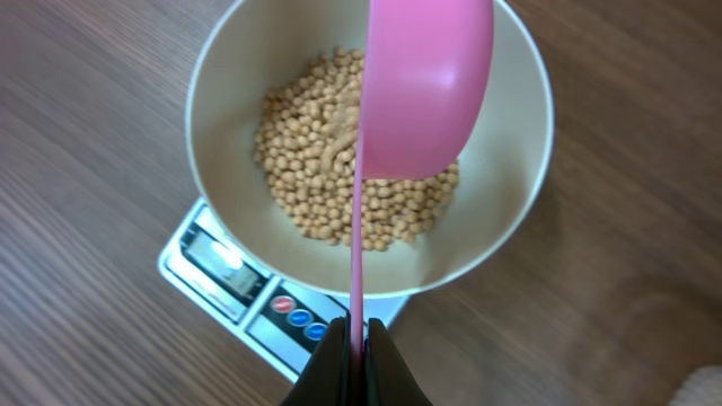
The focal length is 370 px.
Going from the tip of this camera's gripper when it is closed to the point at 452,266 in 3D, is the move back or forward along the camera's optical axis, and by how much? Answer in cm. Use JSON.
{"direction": "forward", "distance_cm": 6.8}

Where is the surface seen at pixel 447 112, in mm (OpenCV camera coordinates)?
(24, -24, 99)

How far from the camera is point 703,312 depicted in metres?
0.248

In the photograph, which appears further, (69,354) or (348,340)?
(69,354)

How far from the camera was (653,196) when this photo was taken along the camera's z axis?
0.259 meters

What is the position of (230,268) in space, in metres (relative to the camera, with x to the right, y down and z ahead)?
(-0.085, 0.045, 0.245)

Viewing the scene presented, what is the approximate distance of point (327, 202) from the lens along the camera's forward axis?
213 millimetres

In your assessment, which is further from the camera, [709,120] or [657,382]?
[709,120]

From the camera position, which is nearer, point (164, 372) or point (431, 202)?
point (431, 202)

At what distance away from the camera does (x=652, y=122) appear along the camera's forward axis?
0.871 feet

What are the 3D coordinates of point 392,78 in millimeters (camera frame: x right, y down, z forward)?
(9, -33, 96)

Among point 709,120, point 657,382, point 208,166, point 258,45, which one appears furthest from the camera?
point 709,120

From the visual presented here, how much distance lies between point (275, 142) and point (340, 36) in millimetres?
75

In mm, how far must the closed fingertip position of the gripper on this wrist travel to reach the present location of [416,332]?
172

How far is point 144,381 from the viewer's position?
0.838ft

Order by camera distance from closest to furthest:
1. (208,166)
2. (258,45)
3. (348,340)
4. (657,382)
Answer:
(348,340) → (208,166) → (258,45) → (657,382)

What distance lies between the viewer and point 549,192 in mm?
261

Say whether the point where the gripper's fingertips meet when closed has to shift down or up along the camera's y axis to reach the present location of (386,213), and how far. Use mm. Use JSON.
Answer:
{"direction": "up", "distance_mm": 28}

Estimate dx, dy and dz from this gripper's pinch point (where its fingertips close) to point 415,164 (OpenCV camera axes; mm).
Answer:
(18, -47, 18)

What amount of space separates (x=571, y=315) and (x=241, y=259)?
0.749 feet

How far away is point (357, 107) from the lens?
0.211 metres

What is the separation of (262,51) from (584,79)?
0.767 ft

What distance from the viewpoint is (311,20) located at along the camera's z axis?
8.18 inches

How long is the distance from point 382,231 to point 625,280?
180 mm

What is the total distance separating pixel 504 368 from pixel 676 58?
0.859 feet

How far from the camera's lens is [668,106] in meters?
0.267

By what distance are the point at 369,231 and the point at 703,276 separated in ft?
0.779
